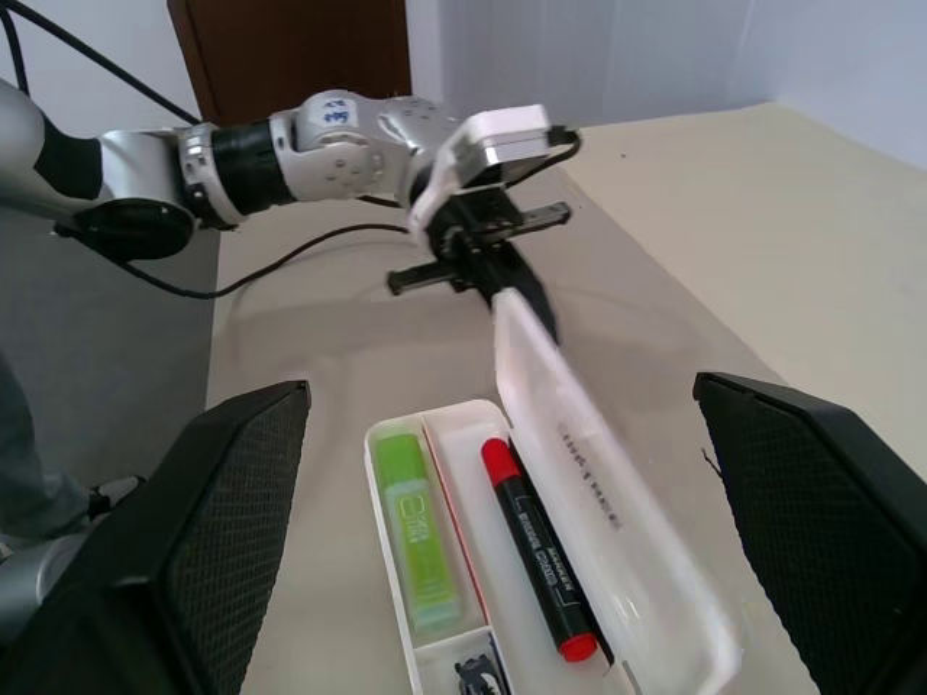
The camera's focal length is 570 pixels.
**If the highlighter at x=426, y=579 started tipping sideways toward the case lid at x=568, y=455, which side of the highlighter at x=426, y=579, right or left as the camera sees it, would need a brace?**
right

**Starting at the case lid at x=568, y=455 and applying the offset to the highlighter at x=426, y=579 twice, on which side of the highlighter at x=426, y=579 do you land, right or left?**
left

